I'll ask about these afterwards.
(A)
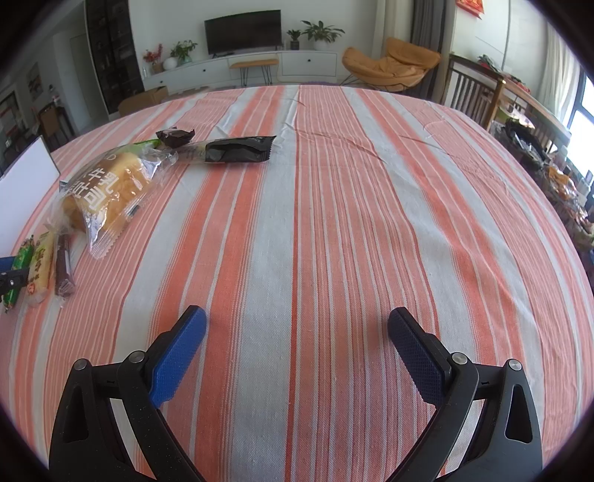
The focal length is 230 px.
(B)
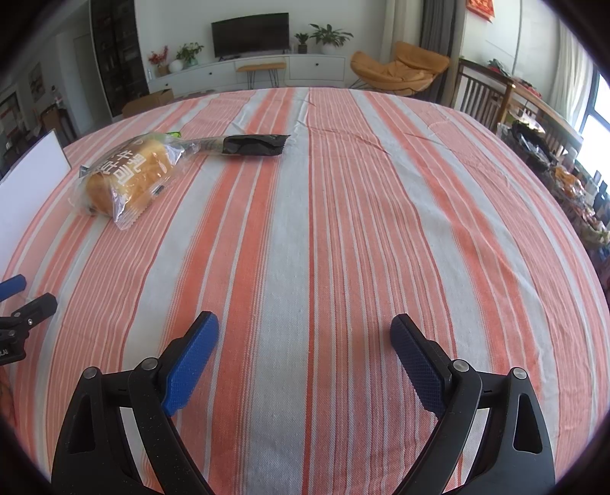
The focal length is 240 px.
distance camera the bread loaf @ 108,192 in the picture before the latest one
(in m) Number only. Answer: 0.121
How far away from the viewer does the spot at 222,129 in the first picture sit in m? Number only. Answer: 0.249
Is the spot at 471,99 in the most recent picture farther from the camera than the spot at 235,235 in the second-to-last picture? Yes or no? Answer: Yes.
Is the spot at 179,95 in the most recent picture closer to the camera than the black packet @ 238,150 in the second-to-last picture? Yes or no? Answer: No.
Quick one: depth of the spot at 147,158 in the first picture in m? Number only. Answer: 0.154
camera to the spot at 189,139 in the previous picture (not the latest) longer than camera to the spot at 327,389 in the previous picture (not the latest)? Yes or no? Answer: Yes.
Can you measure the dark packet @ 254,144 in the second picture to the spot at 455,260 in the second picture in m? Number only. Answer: 0.195
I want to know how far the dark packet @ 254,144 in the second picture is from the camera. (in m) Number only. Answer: 0.202
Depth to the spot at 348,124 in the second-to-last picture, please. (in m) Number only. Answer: 0.248
